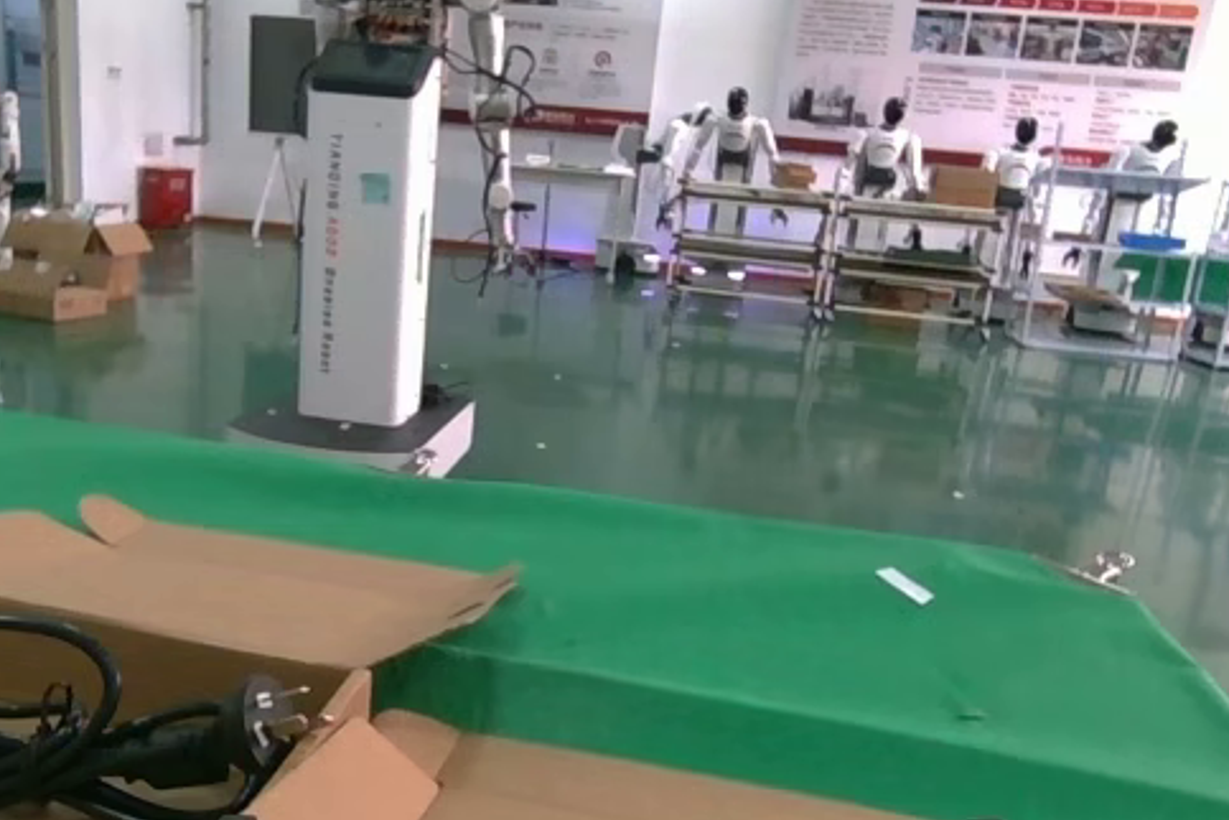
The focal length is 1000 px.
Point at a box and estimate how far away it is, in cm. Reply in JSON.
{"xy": [955, 187], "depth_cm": 572.9}
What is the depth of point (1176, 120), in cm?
588.8
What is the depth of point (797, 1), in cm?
615.5
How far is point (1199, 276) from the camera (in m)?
5.226
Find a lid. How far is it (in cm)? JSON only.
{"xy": [232, 589], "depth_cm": 56.7}
